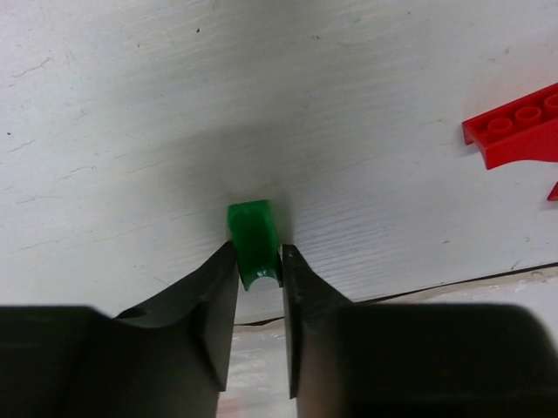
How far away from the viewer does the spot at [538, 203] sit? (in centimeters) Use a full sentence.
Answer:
The distance between the lens and the spot at [538, 203] is 14.0 cm.
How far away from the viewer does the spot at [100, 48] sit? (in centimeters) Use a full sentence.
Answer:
The distance between the lens and the spot at [100, 48] is 9.2 cm.
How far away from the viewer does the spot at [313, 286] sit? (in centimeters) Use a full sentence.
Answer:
The distance between the lens and the spot at [313, 286] is 9.4 cm.
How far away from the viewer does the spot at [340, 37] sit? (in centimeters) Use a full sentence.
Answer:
The distance between the lens and the spot at [340, 37] is 9.3 cm.
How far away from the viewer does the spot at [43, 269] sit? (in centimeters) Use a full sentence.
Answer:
The distance between the lens and the spot at [43, 269] is 15.6 cm.
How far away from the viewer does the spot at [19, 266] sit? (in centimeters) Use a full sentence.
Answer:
The distance between the lens and the spot at [19, 266] is 15.4 cm.
